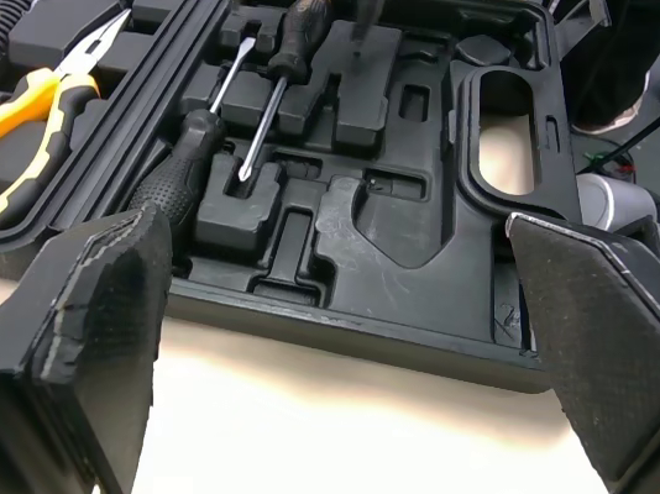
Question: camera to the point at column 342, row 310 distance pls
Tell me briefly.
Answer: 6.7in from the camera.

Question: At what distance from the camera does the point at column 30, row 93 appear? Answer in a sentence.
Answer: It's about 8.6in away.

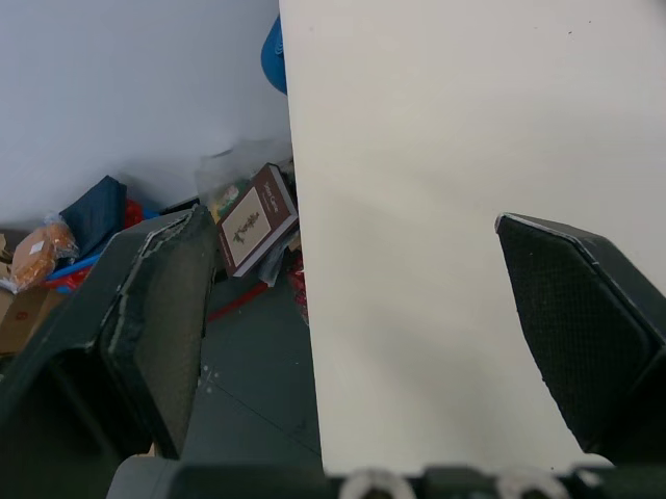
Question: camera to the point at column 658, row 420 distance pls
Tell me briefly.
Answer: 2.2in from the camera.

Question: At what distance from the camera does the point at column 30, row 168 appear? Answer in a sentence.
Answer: It's about 33.6in away.

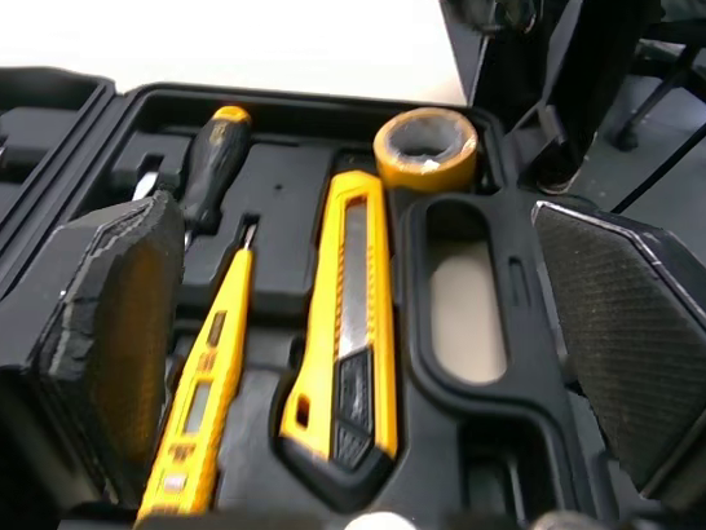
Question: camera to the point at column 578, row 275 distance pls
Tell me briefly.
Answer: 3.5in from the camera.

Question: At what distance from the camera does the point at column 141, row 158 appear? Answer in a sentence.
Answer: It's about 9.2in away.

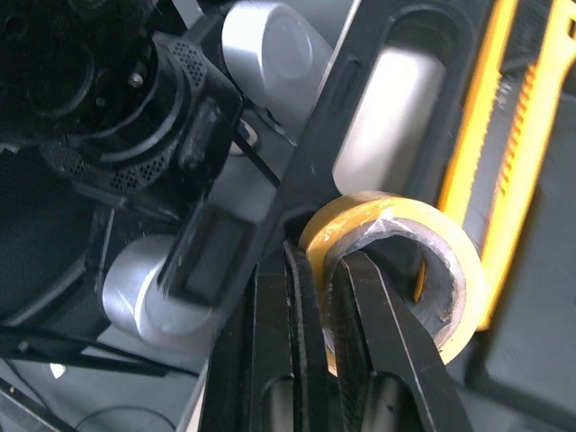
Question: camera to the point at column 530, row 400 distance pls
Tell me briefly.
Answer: 4.1in from the camera.

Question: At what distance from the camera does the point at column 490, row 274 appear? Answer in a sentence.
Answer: It's about 4.3in away.

